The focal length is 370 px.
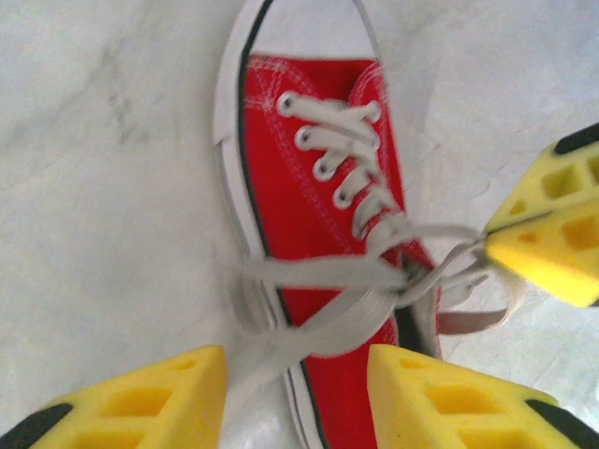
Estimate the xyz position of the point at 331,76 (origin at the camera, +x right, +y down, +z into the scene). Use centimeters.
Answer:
(1.7, -6.9, 16.9)

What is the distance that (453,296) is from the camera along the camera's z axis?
6.20 inches

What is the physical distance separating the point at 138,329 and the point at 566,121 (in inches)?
15.15

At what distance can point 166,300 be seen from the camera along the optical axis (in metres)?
0.162

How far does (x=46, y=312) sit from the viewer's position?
0.142 metres

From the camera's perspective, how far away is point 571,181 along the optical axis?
4.75 inches

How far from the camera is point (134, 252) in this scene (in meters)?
0.159

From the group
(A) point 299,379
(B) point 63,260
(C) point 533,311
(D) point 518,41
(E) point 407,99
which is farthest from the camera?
(D) point 518,41

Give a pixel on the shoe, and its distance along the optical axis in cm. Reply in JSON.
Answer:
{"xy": [291, 187], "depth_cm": 16.1}

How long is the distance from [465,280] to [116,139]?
15.8cm

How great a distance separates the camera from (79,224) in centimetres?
15.1

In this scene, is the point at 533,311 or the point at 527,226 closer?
the point at 527,226

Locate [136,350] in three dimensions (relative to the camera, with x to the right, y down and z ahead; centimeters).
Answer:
(-6.7, 5.3, 15.5)

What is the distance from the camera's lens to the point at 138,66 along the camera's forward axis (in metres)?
0.169

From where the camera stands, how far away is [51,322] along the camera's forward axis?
5.63 inches

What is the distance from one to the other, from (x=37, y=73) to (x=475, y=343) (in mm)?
284

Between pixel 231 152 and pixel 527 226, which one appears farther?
pixel 231 152

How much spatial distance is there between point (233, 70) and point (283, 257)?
83 millimetres
